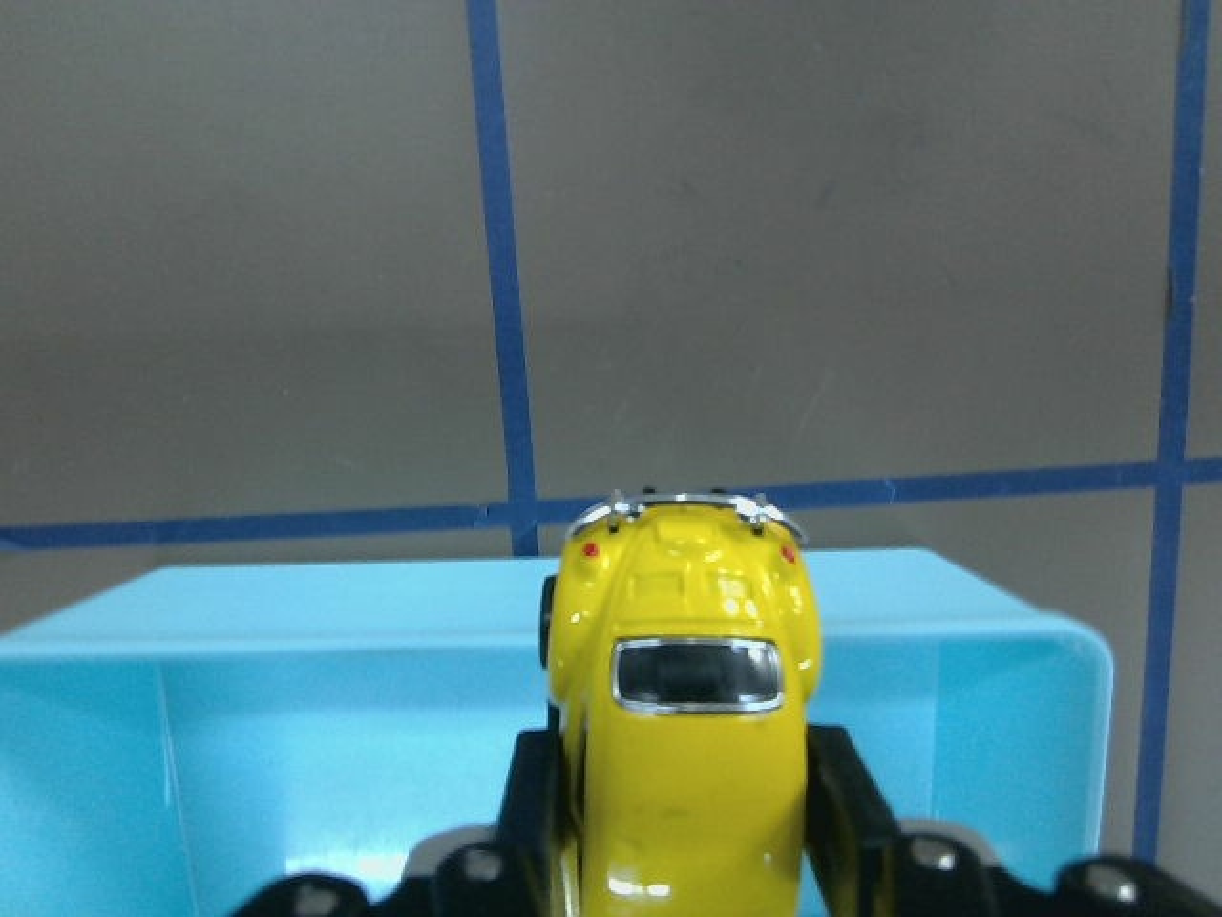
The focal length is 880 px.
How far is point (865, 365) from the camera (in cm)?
31.9
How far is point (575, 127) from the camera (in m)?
0.305
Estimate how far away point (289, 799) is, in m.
0.353
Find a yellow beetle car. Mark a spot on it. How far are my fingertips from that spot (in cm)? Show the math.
Where the fingertips would meet: pixel (682, 784), depth ≈ 16.0 cm
Yellow beetle car: pixel (680, 644), depth ≈ 13.4 cm
Forward = object depth - fingertip depth = 13.4 - 16.0 = -2.6 cm
Right of the fingertips ≈ -0.2 cm
Down from the fingertips ≈ -3.1 cm
Total distance = sqrt(forward^2 + right^2 + down^2) = sqrt((-2.6)^2 + (-0.2)^2 + (-3.1)^2) = 4.1 cm
